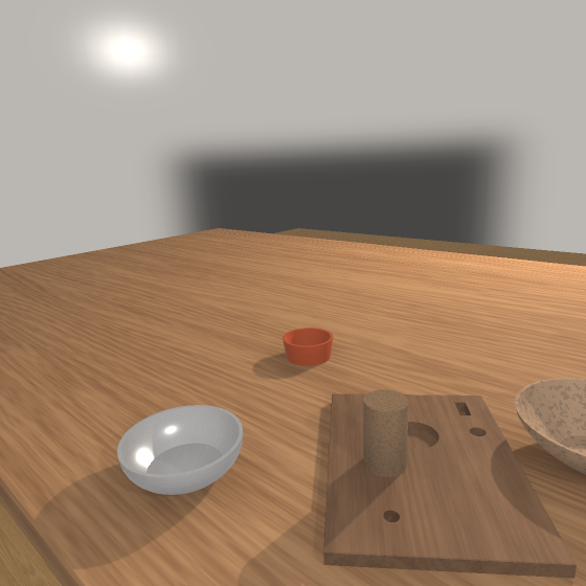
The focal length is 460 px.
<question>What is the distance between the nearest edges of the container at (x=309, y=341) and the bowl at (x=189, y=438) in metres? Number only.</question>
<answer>0.155</answer>
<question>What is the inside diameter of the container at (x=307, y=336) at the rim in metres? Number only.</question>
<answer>0.055</answer>
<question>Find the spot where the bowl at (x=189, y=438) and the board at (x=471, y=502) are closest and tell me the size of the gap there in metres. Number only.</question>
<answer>0.068</answer>
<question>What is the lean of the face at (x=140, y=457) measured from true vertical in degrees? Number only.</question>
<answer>43</answer>
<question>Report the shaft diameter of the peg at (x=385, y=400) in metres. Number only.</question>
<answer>0.032</answer>
